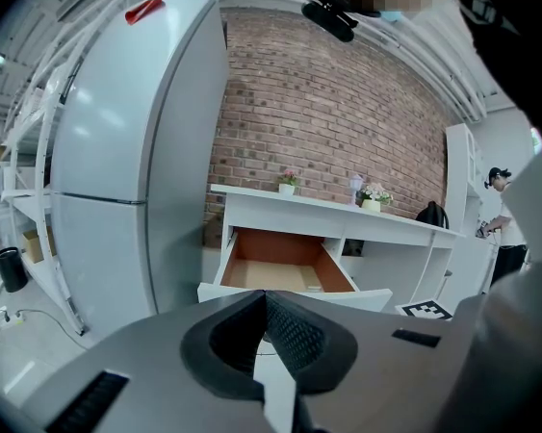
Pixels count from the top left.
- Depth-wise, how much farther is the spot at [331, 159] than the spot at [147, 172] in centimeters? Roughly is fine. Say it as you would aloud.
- sixty-one centimetres
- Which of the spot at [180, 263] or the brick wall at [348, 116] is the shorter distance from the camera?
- the spot at [180, 263]
